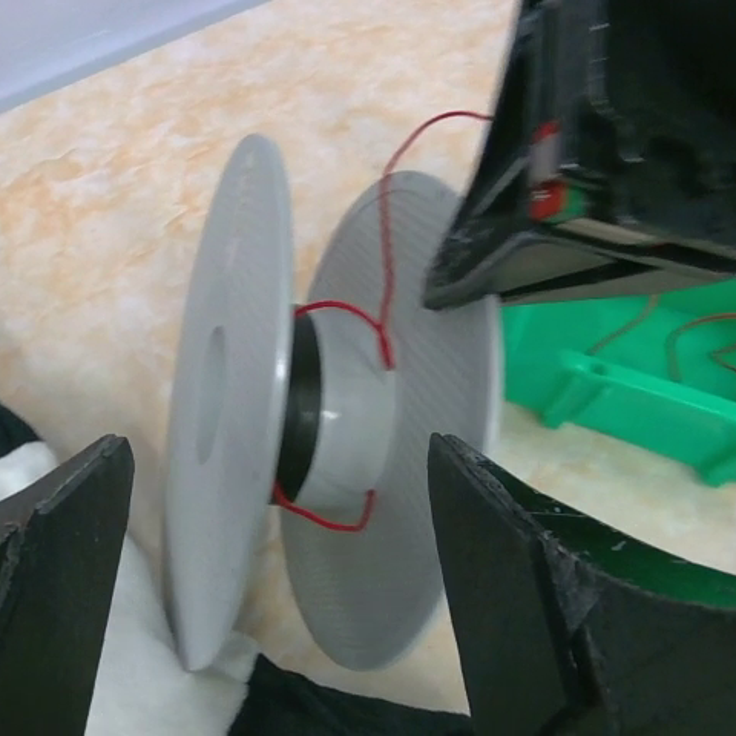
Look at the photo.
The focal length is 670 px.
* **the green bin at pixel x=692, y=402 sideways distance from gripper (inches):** 7.6 right
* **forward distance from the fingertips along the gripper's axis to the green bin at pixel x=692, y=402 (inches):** 4.1
